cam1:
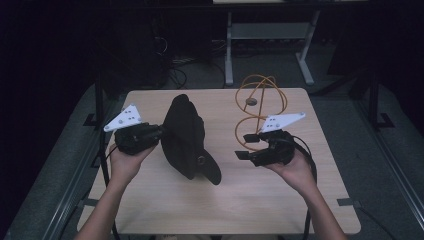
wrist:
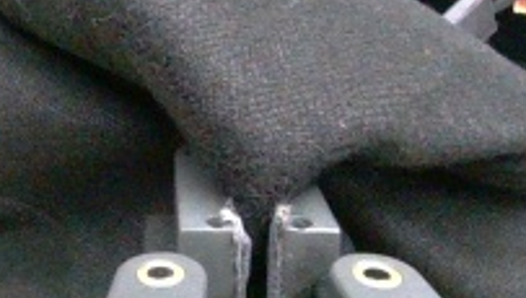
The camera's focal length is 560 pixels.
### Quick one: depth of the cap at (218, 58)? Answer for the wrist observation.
about 0.089 m

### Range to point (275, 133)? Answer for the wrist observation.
about 0.085 m

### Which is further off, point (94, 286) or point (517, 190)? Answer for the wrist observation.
point (94, 286)

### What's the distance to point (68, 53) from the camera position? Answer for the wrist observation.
about 0.116 m

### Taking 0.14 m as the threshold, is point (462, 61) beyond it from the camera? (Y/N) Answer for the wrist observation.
N

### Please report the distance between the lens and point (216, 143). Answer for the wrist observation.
about 0.087 m

